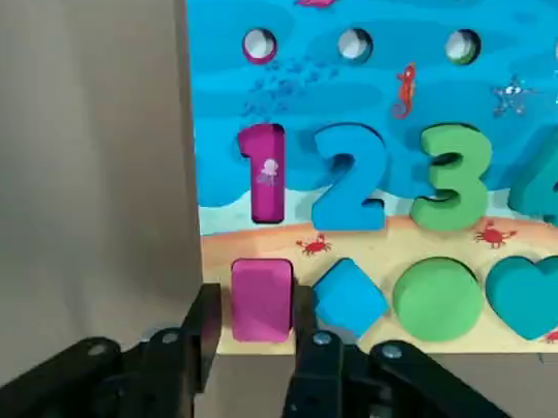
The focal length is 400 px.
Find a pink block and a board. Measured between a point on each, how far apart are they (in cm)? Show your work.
Pink block: pixel (261, 282), depth ≈ 15.2 cm
Board: pixel (401, 79), depth ≈ 14.7 cm
Offset in the image plane ≈ 9.2 cm
Depth offset = 15.2 - 14.7 = 0.5 cm
Straight-line distance = √(offset in the image plane² + depth offset²) = √(9.2² + 0.5²) = 9.2 cm
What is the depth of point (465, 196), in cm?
15.6
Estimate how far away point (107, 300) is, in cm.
17.6
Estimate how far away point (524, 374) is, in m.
0.18
